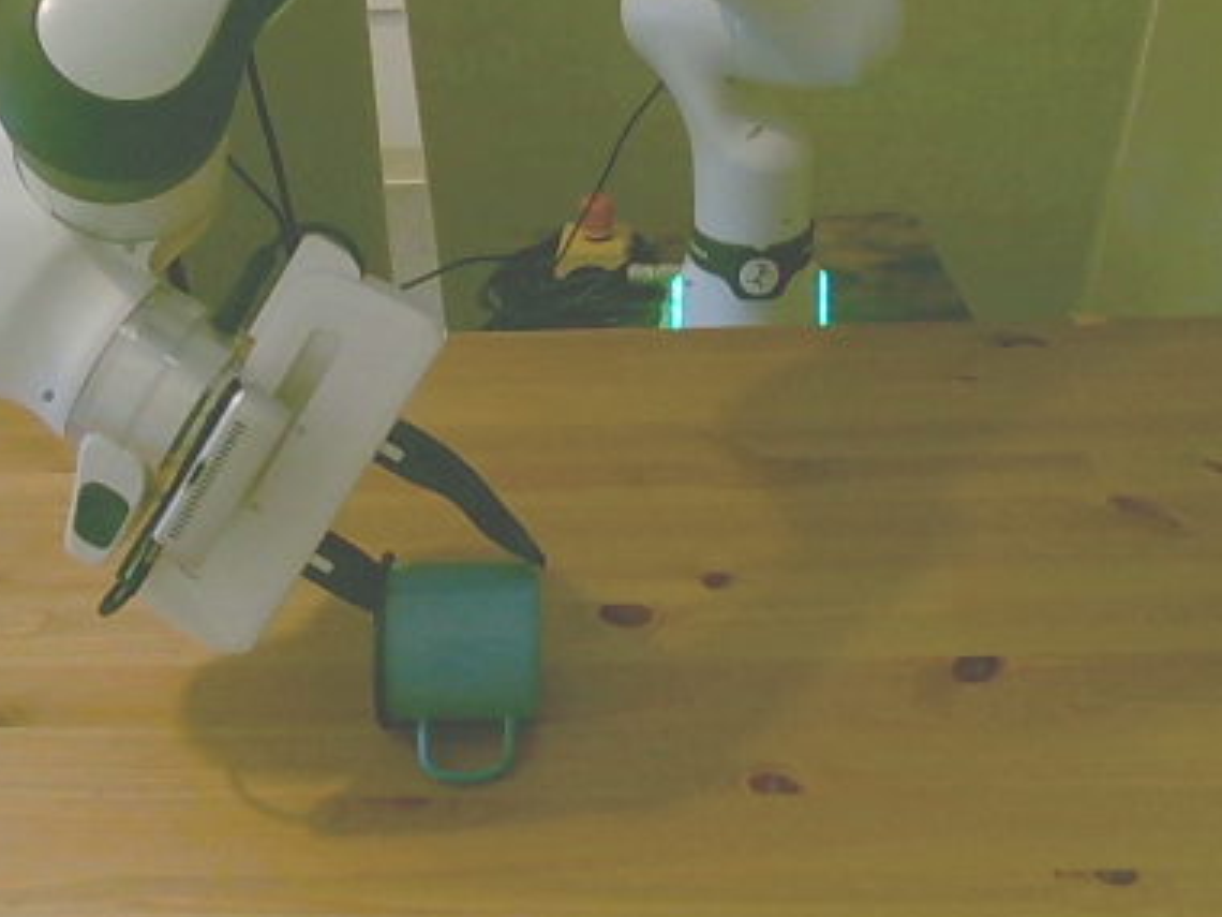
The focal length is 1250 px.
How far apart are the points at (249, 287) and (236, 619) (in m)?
0.16
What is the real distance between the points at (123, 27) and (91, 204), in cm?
8.6
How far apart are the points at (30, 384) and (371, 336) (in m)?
0.15
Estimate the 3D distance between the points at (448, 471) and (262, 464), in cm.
8.7
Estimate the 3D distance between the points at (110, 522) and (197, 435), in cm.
5.9
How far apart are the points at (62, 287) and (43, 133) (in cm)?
7.9
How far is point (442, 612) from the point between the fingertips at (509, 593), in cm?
3.5
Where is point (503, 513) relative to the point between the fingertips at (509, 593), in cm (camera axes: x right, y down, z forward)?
-0.3, -4.1, -1.3
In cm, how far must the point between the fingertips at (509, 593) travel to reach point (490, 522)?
4.4
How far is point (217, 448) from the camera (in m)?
0.57
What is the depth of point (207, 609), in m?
0.61
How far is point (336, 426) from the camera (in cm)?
58.3
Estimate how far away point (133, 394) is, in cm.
55.1
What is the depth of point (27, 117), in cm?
49.5
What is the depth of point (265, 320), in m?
0.57
